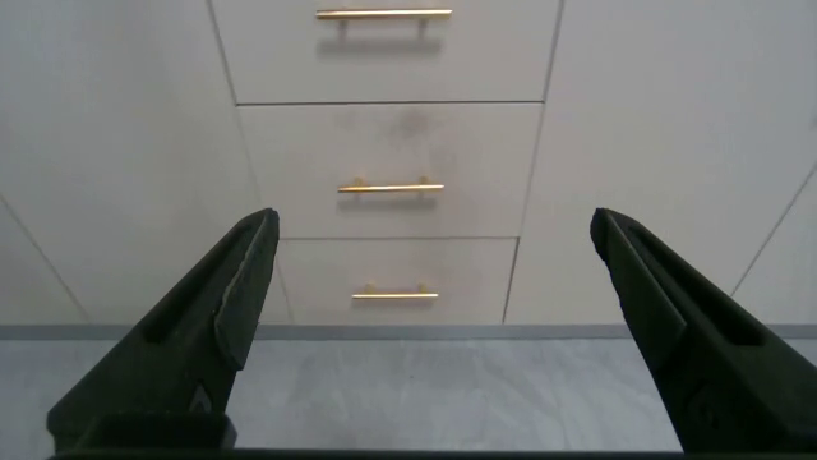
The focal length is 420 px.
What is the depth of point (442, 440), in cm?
73.7
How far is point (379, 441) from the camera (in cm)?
74.2
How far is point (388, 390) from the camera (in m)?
0.806
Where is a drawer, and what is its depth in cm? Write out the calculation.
Location: (472, 56)
Edges: (225, 51), (549, 51)
Span in pixels = 549 − 225 = 324 px
Physical span ≈ 38.5 cm
Distance from the camera = focal length × physical span ÷ span in pixels = 420 × 38.5 ÷ 324 = 49.9 cm
